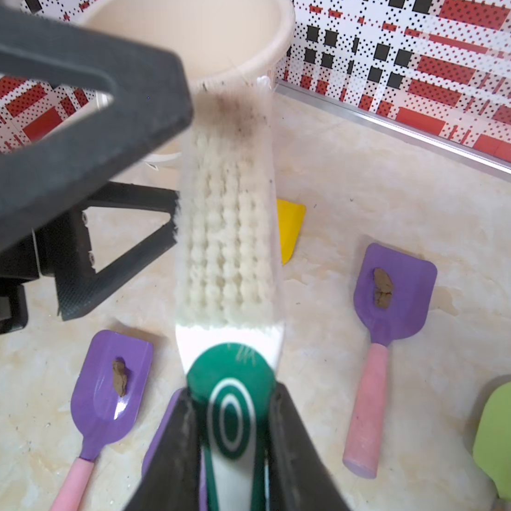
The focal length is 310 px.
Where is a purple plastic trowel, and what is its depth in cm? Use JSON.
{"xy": [395, 322], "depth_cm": 31.6}
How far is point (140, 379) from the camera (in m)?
0.301
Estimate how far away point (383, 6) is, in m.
0.411
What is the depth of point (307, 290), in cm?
34.8
